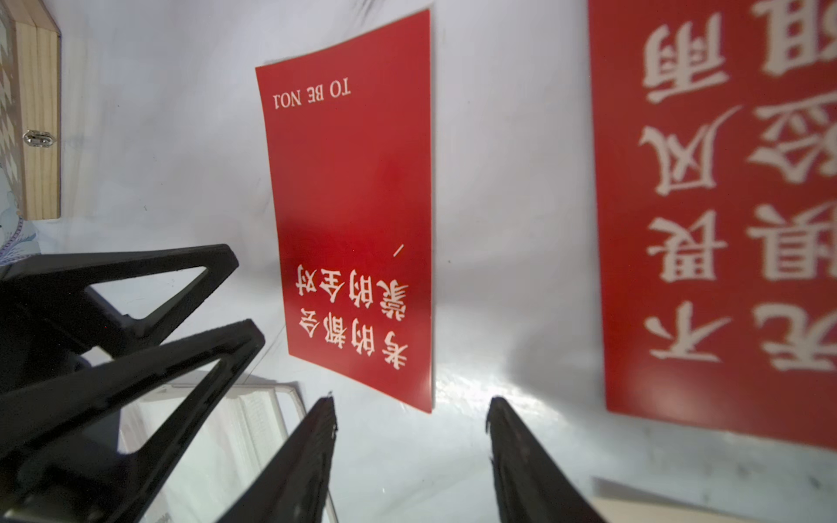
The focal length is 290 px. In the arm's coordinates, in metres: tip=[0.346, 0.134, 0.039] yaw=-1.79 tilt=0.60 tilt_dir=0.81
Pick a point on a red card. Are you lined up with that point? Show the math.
Red card: pixel (347, 96)
Going straight down, the gripper lands at: (445, 374)
Error right in the picture ≈ -0.047 m
Error up in the picture ≈ 0.104 m
Picture right, in the arm's axes = (cos(yaw), sin(yaw)) = (cos(-1.79), sin(-1.79)) = (-0.217, -0.976)
Picture up, in the arm's axes = (-sin(yaw), cos(yaw)) = (0.976, -0.217)
Move = error right · picture right + error up · picture up = -0.047 · (-0.217, -0.976) + 0.104 · (0.976, -0.217) = (0.112, 0.023) m
Target = tip + move = (0.346, 0.134) + (0.112, 0.023) = (0.458, 0.157) m
Distance to move = √(0.112² + 0.023²) = 0.114 m
Lined up (within 0.02 m)? 0.114 ≥ 0.02, so no
